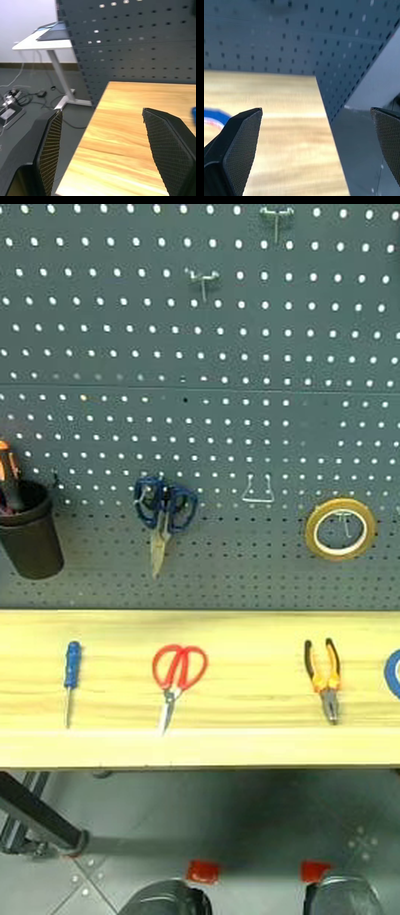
[INFO] sensor-to-pixel (148, 78) distance (inches): 18.4
[INFO] pixel (58, 138) depth value (inches): 3.5
[INFO] distance pixel (58, 138) to pixel (110, 166) (inches): 9.4
[INFO] pixel (187, 6) to pixel (148, 78) dist (inches): 7.7
[INFO] distance pixel (180, 105) to pixel (90, 85) (inches): 12.2
[INFO] farther-by pixel (90, 85) vs pixel (129, 32) (inches): 7.7
